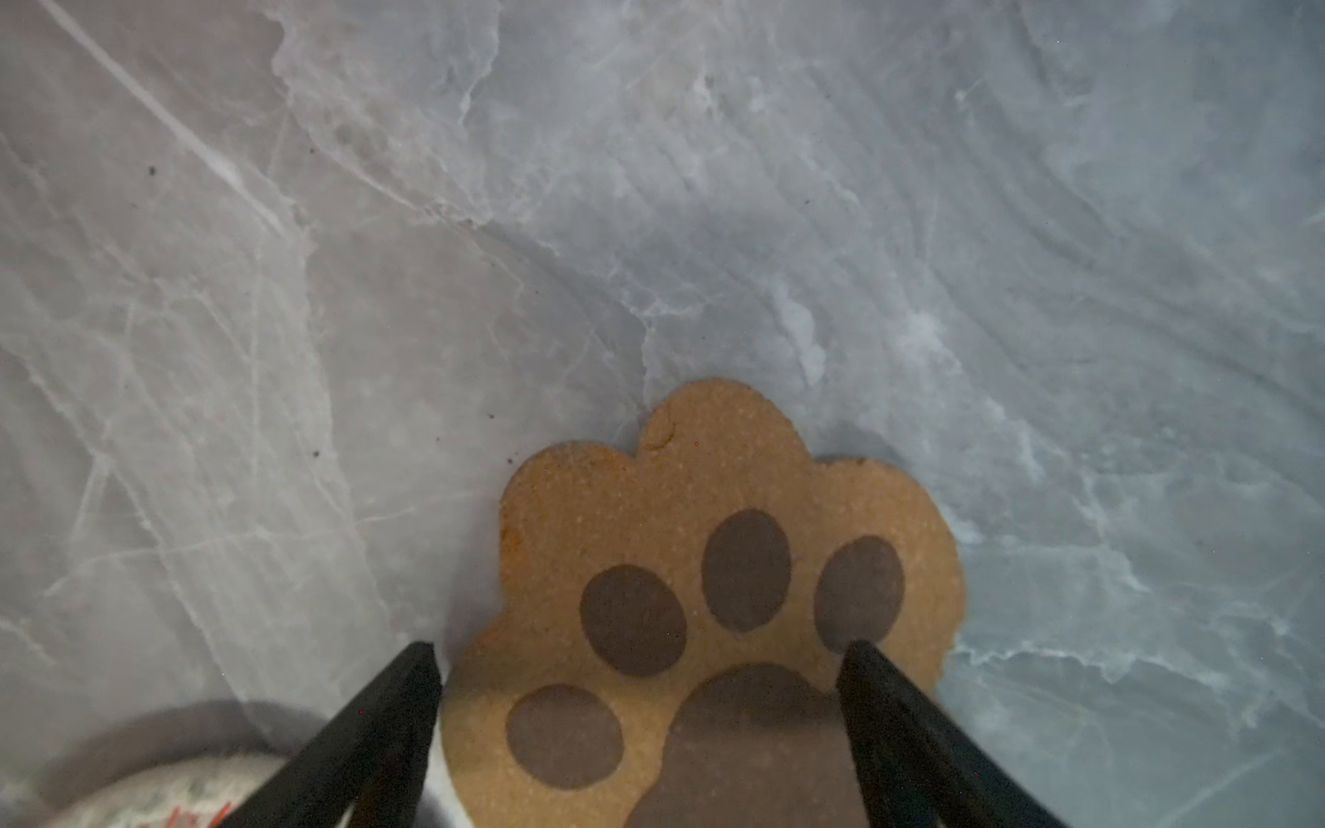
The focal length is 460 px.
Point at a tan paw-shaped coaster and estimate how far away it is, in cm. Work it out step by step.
Location: (701, 564)
Endpoints: (505, 604), (963, 604)
Size in the image = 963 - 505 = 458 px
Actual size ~ 10.6 cm
Distance = focal length * actual size / size in the image = 460 * 10.6 / 458 = 10.6 cm
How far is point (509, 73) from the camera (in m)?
0.113
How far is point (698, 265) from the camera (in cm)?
11.3
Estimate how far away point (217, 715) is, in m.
0.100
